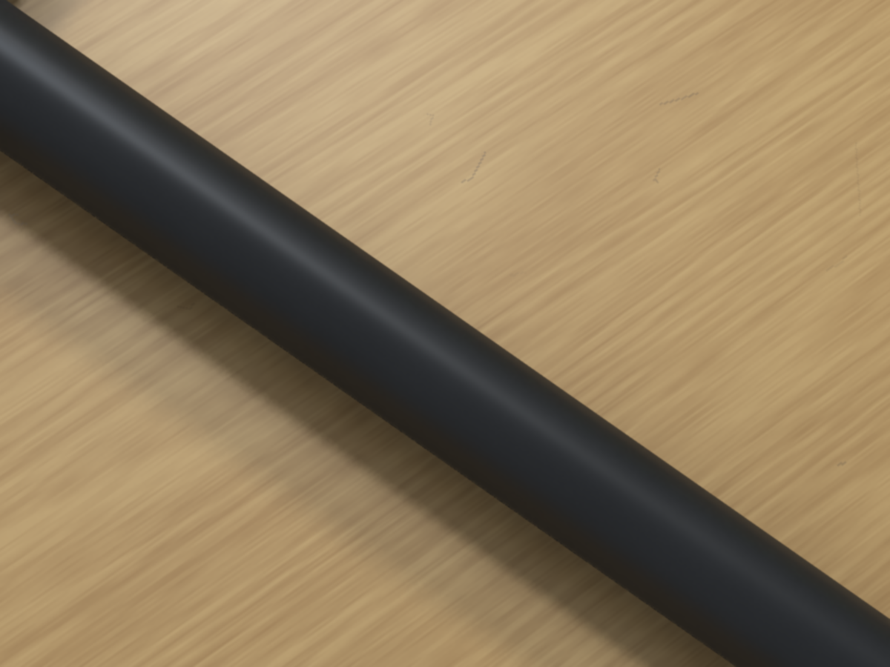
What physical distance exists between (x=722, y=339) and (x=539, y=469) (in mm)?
60

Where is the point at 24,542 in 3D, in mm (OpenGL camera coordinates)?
(-80, -40, -519)

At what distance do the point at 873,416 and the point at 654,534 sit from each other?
0.067 m

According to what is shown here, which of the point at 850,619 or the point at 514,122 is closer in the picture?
the point at 850,619

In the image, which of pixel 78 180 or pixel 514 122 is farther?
pixel 514 122

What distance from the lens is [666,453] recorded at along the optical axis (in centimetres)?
54.6

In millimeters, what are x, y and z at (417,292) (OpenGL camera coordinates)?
(-5, 8, -525)

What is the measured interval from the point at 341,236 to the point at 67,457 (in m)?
0.068

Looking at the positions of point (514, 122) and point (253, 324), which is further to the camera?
point (514, 122)

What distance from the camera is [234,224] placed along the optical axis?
517mm

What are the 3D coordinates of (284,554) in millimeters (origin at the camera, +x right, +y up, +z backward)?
(-31, -43, -527)

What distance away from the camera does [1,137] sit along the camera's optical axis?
0.522 metres

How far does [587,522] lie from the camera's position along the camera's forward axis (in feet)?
1.695

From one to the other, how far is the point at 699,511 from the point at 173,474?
10.2cm

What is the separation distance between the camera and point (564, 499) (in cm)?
51.6

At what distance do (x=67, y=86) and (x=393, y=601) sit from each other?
0.118 m

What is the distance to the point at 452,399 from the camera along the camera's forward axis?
51.6 cm

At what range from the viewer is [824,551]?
54.6 centimetres

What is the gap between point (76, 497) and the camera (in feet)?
1.715

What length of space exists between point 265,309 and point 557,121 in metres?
0.082

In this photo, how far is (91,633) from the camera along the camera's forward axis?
0.516 meters
